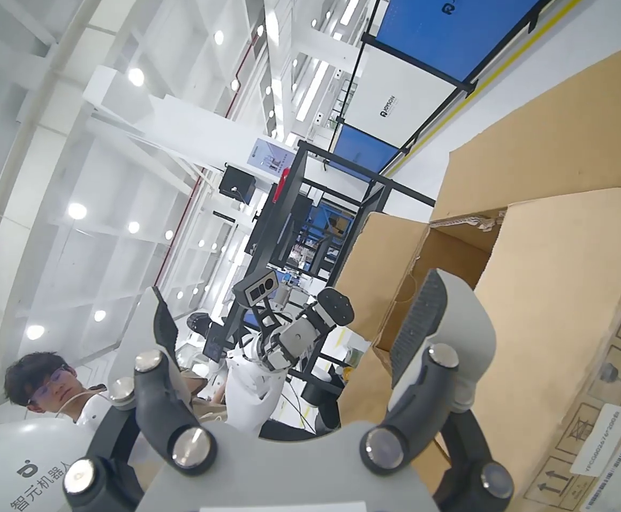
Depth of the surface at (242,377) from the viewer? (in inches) It's about 18.8 inches away.
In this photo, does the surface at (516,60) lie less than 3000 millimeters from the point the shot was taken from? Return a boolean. true
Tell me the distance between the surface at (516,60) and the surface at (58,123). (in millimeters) Around 4436 millimeters, point to point.
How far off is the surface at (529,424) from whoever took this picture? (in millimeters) About 156 millimeters from the camera.
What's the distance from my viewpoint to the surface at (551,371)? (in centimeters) About 15.7 centimeters.
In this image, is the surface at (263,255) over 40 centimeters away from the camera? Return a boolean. true
